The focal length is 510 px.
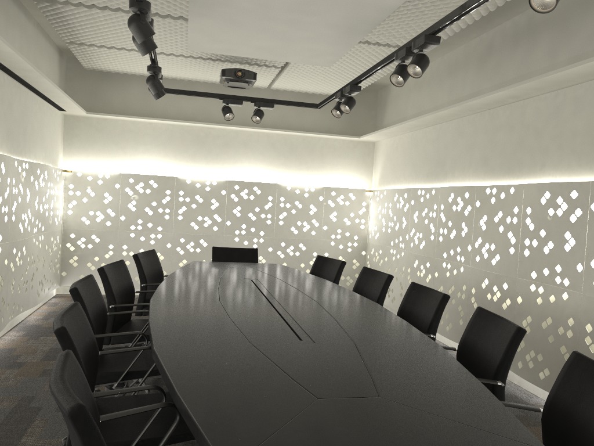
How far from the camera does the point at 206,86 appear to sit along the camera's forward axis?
20.0 feet

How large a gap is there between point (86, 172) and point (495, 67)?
14.1 feet

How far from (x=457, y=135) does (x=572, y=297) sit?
1.96m

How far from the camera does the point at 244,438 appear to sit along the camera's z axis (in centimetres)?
114

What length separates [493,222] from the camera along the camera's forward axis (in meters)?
3.88

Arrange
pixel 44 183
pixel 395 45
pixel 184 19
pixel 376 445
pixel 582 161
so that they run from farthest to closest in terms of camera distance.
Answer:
pixel 44 183 → pixel 395 45 → pixel 184 19 → pixel 582 161 → pixel 376 445

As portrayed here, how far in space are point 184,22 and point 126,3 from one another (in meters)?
0.45

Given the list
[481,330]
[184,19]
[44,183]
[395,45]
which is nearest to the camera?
[481,330]

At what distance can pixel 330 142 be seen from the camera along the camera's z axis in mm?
6455

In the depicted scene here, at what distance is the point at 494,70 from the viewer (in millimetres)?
4077

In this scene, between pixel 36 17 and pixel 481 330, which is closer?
pixel 481 330

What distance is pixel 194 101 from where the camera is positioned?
6.07 metres

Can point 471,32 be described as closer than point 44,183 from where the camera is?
Yes

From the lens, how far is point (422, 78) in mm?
5342

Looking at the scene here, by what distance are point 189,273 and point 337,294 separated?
1109 millimetres

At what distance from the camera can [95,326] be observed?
8.08ft

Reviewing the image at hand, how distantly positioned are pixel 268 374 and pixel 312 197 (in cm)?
480

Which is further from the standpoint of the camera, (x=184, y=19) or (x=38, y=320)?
(x=38, y=320)

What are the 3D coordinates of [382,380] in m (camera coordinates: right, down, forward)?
(0.26, 0.48, 1.58)

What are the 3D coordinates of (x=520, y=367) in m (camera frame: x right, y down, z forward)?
(1.56, 1.01, 3.60)

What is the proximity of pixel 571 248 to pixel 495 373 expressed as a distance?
1472 mm

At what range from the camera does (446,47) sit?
4675mm

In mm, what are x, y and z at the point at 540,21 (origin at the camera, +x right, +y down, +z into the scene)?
(1690, -1396, 3564)
